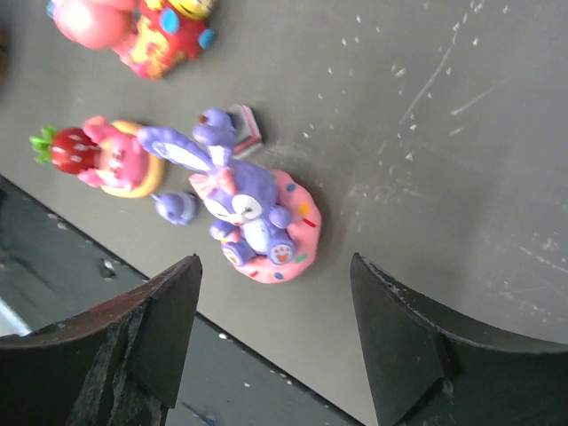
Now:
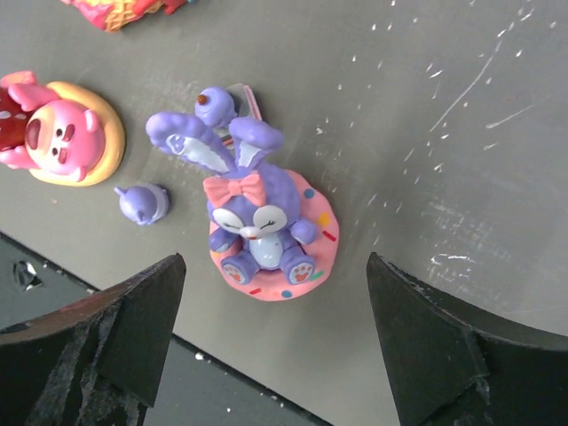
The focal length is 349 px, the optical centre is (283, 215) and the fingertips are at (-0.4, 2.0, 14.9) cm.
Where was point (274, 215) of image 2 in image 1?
[248, 203]
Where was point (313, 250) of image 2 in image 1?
[294, 235]
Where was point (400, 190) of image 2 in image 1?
[377, 180]
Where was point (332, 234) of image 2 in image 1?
[312, 221]
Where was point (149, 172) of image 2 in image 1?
[183, 183]
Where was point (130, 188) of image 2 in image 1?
[164, 195]
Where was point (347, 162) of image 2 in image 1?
[330, 160]
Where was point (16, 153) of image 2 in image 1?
[90, 173]
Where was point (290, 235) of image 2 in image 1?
[270, 222]
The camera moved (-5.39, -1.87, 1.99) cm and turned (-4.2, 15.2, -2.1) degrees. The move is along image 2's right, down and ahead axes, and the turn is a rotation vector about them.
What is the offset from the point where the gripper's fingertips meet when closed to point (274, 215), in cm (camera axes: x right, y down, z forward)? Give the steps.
In image 1: (248, 203)
Lens distortion: small
Without the rotation = (248, 203) rotated by (4.2, -15.2, 2.1) degrees = (150, 172)
Shift in x = 150 − 274 = -124 px
Pixels from centre = 150 − 283 = -133 px
Depth = (focal length × move right − pixels from centre × move ahead) ÷ shift = (349 × (-5.39) − (-133) × 1.99) ÷ (-124) = (-1881.11 − (-264.67)) ÷ (-124) = -1616.44 ÷ (-124) = 13.0 cm
Right of the camera = (x − centre x) × depth ÷ focal length = (274 − 283) × 13.0 ÷ 349 = -0.3 cm
Down from the camera = (y − centre y) × depth ÷ focal length = (215 − 215) × 13.0 ÷ 349 = 0.0 cm
From the fingertips = (right, down, depth) − fingertips = (-0.3, 0.0, 13.0) − (-0.4, 2.0, 14.9) = (0.1, -2.0, -1.9) cm
Would the fingertips close on that exact spot? no
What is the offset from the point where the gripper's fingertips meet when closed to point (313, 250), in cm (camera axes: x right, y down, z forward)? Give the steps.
In image 1: (294, 235)
Lens distortion: small
Without the rotation = (294, 235) rotated by (4.2, -15.2, 2.1) degrees = (200, 208)
Shift in x = 200 − 313 = -113 px
Pixels from centre = 200 − 283 = -83 px
Depth = (focal length × move right − pixels from centre × move ahead) ÷ shift = (349 × (-5.39) − (-83) × 1.99) ÷ (-113) = (-1881.11 − (-165.17)) ÷ (-113) = -1715.94 ÷ (-113) = 15.2 cm
Right of the camera = (x − centre x) × depth ÷ focal length = (313 − 283) × 15.2 ÷ 349 = 1.3 cm
Down from the camera = (y − centre y) × depth ÷ focal length = (250 − 215) × 15.2 ÷ 349 = 1.5 cm
From the fingertips = (right, down, depth) − fingertips = (1.3, 1.5, 15.2) − (-0.4, 2.0, 14.9) = (1.7, -0.5, 0.3) cm
Would the fingertips close on that exact spot? maybe
